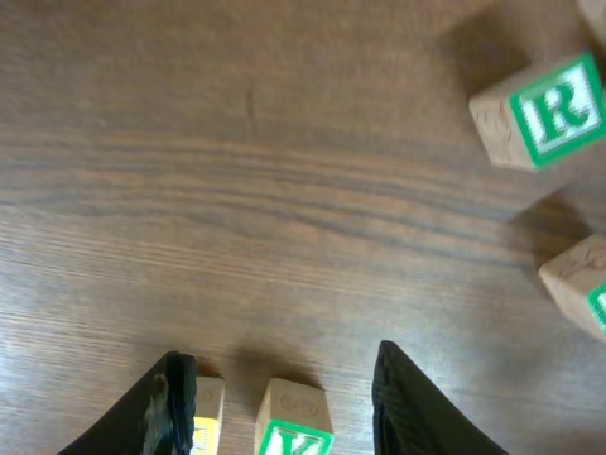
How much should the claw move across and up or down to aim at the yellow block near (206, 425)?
Approximately 2.6 centimeters left and 8.3 centimeters down.
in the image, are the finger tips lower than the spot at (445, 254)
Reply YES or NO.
YES.
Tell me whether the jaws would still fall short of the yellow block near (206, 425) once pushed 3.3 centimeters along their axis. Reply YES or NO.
YES
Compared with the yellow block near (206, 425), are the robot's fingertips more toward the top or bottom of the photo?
The robot's fingertips are closer to the top edge than the yellow block near (206, 425).
